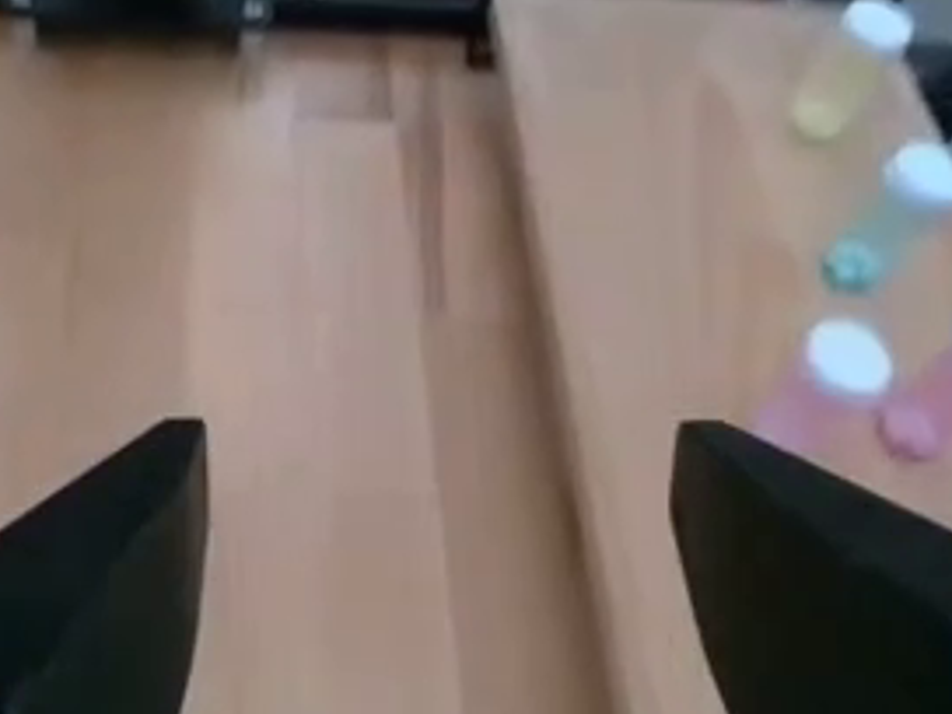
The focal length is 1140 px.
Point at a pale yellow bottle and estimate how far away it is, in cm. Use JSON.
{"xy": [859, 54], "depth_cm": 45.0}
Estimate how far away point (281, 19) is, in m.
0.556
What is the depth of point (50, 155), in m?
0.495
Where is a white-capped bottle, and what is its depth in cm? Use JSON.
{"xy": [929, 180], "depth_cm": 39.9}
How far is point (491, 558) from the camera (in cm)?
41.0
